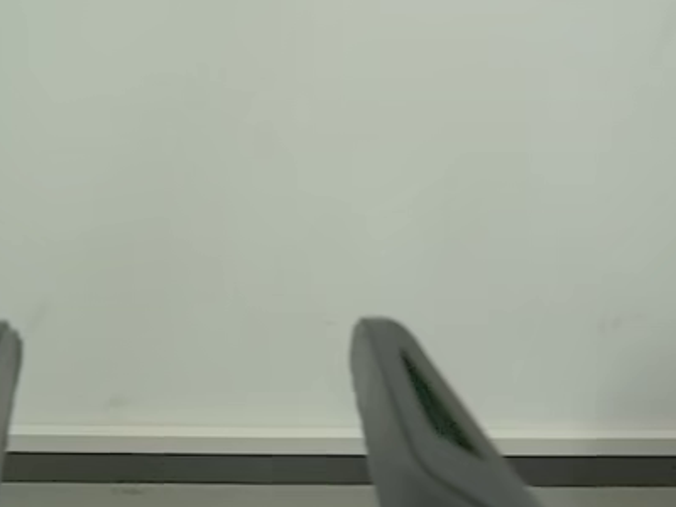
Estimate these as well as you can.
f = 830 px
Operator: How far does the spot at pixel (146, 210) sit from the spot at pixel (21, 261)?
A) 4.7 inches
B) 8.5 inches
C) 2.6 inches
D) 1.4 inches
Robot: A
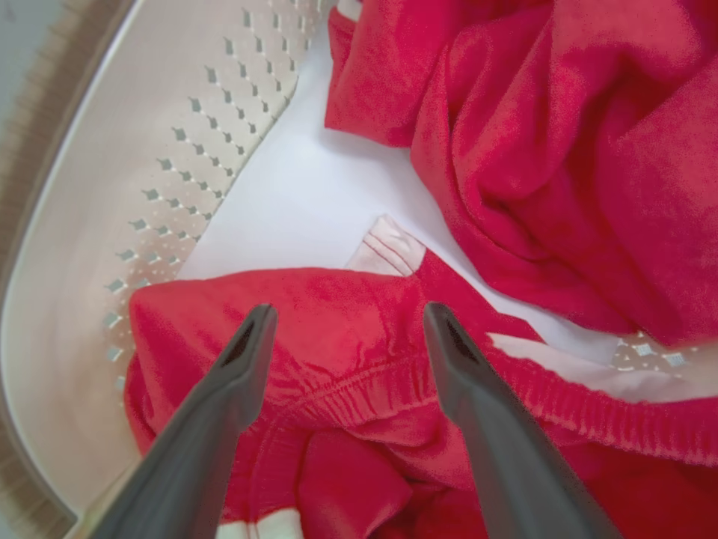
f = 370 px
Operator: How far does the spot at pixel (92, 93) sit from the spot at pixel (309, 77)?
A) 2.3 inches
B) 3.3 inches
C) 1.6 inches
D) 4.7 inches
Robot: D
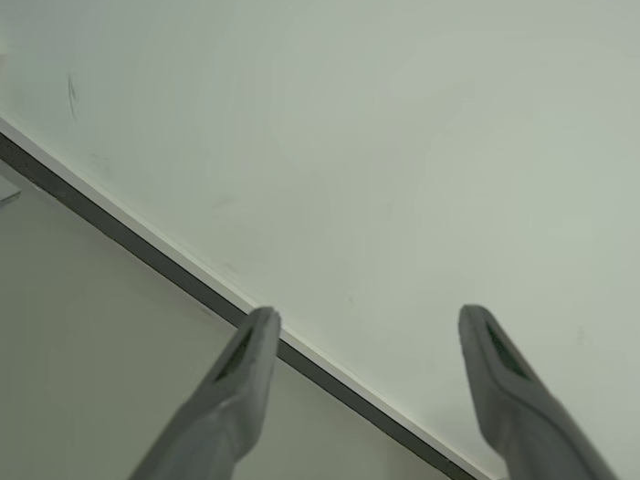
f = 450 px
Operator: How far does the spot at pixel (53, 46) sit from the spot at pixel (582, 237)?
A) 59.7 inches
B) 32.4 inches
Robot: B
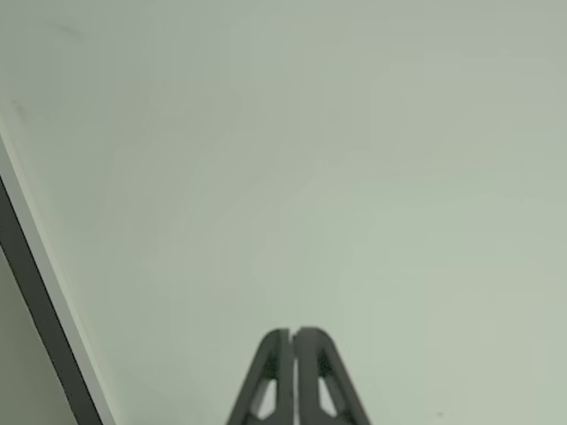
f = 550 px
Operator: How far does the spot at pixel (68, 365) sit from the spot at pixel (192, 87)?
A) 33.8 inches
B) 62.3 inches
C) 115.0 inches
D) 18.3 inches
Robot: D
